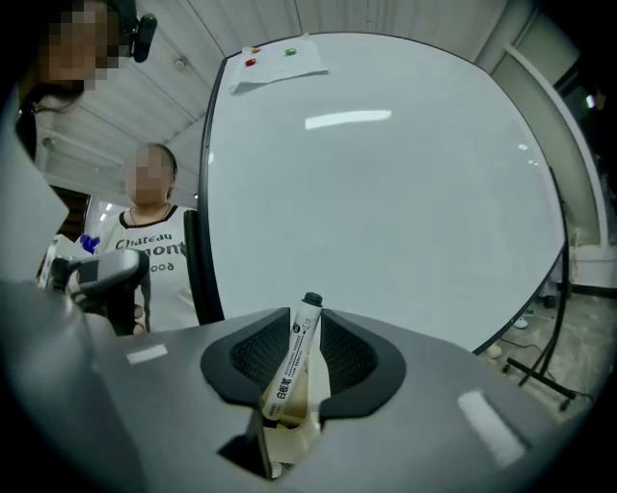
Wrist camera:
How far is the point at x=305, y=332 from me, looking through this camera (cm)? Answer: Around 9.8 centimetres
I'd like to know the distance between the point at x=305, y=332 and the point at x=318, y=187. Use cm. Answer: Around 14.1 centimetres
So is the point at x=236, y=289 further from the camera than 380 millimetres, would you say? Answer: No
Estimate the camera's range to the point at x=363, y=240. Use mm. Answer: Around 145 millimetres
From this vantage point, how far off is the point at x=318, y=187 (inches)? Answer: Around 6.1 inches
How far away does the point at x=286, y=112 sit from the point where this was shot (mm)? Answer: Around 164 millimetres
